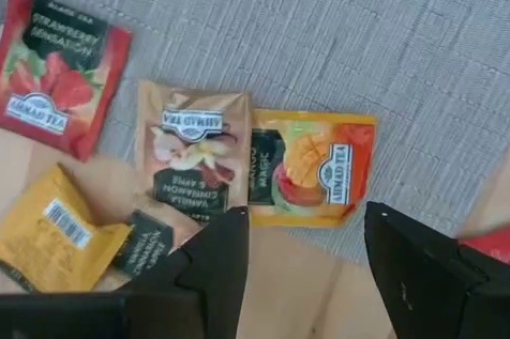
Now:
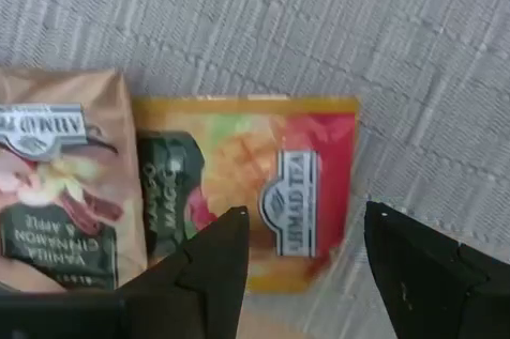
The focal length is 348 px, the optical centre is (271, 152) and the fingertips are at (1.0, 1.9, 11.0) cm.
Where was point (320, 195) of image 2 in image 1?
[353, 169]
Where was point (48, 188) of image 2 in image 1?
[191, 159]
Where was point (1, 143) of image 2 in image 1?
[173, 131]
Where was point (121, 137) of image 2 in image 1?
[242, 131]
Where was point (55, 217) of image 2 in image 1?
[193, 177]
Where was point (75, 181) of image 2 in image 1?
[211, 155]
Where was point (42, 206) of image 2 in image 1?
[185, 170]
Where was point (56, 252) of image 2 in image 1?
[190, 199]
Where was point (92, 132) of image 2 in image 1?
[225, 127]
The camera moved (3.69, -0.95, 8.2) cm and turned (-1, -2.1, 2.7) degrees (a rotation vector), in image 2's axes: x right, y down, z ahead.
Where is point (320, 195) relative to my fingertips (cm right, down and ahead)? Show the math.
In image 1: (353, 169)
Lens distortion: small
Without the rotation = (353, 169) rotated by (1, 2.1, -2.7) degrees = (367, 159)
Shift in x = 367 - 320 = 47 px
Pixels from centre = 367 - 271 = 96 px
Depth = (focal length · move right - pixels from centre · move ahead) / shift = (348 · 3.69 - 96 · 8.2) / 47 = (1284.12 - 787.2) / 47 = 496.92 / 47 = 10.6 cm
Right of the camera = (x - centre x) · depth / focal length = (320 - 271) · 10.6 / 348 = 1.5 cm
Down from the camera = (y - centre y) · depth / focal length = (195 - 152) · 10.6 / 348 = 1.3 cm
Offset = (right, down, depth) - fingertips = (1.5, 1.3, 10.6) - (1.0, 1.9, 11.0) = (0.5, -0.6, -0.4) cm
Would the fingertips close on that exact spot? yes
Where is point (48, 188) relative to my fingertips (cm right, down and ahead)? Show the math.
In image 1: (191, 159)
Lens distortion: small
Without the rotation = (191, 159) rotated by (1, 2.1, -2.7) degrees = (205, 156)
Shift in x = 205 - 48 = 157 px
Pixels from centre = 205 - 271 = -66 px
Depth = (focal length · move right - pixels from centre · move ahead) / shift = (348 · 3.69 - (-66) · 8.2) / 157 = (1284.12 - (-541.2)) / 157 = 1825.32 / 157 = 11.6 cm
Right of the camera = (x - centre x) · depth / focal length = (48 - 271) · 11.6 / 348 = -7.4 cm
Down from the camera = (y - centre y) · depth / focal length = (188 - 152) · 11.6 / 348 = 1.2 cm
Offset = (right, down, depth) - fingertips = (-7.4, 1.2, 11.6) - (1.0, 1.9, 11.0) = (-8.4, -0.7, 0.6) cm
Would the fingertips close on that exact spot? no
